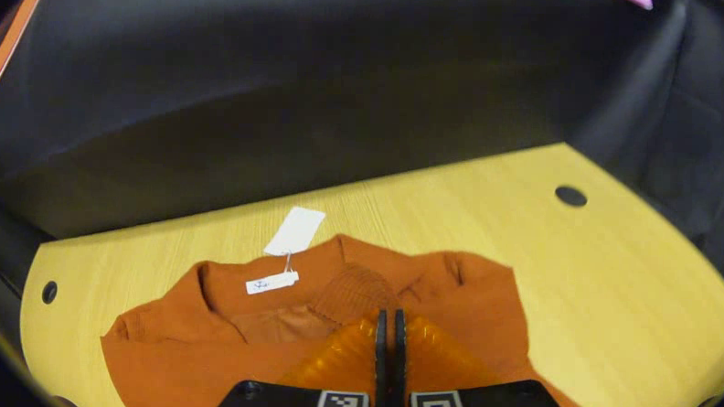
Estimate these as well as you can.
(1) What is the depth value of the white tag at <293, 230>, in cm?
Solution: 31.4 centimeters
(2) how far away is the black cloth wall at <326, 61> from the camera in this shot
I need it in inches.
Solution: 10.0 inches
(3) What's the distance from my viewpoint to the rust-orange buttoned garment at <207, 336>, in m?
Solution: 0.197 meters
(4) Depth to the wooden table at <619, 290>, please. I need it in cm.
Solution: 19.7 centimeters
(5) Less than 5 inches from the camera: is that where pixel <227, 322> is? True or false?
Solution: False
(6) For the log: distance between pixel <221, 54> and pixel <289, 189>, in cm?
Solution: 20.2 centimeters
